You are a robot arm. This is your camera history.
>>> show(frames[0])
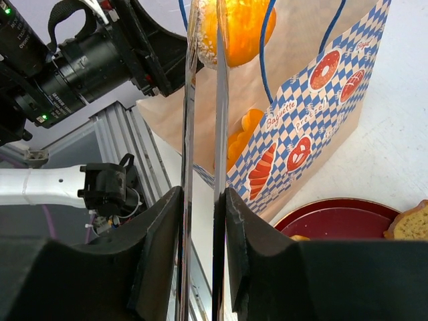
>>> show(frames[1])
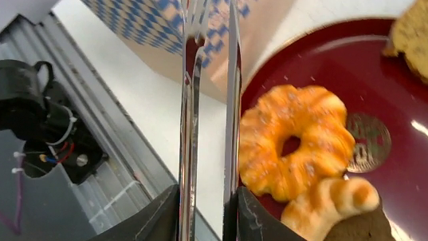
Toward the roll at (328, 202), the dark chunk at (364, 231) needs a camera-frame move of 3.4 cm to the left, 2.6 cm up and 0.1 cm forward.
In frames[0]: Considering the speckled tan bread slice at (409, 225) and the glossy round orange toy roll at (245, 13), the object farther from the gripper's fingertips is the speckled tan bread slice.
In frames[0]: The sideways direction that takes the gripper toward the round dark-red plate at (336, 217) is right.
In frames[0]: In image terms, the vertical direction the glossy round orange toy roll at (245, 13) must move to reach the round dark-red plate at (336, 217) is down.
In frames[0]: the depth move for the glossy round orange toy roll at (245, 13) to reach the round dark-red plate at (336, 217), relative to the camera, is farther
